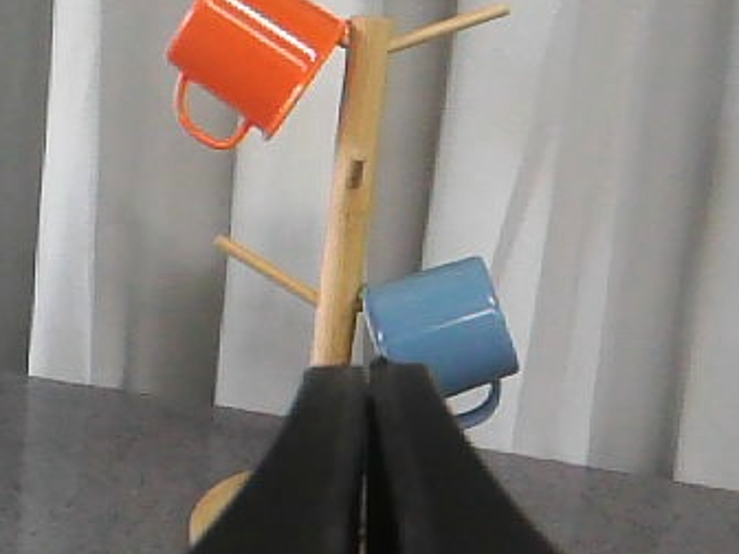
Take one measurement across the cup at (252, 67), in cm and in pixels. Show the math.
Real size ≈ 6.7 cm
Edge pixels: (182, 24), (298, 96)
Size in the image = √((298 − 182)² + (96 − 24)²) = 137 px
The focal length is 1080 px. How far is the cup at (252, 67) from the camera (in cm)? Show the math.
Depth = focal length × real size ÷ size in the image = 1080 × 6.7 ÷ 137 = 52.8 cm
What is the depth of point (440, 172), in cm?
70.9
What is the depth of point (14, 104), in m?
0.766
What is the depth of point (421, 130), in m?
0.722
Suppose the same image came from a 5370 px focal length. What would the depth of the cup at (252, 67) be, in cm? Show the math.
Depth = focal length × real size ÷ size in the image = 5370 × 6.7 ÷ 137 = 262.6 cm
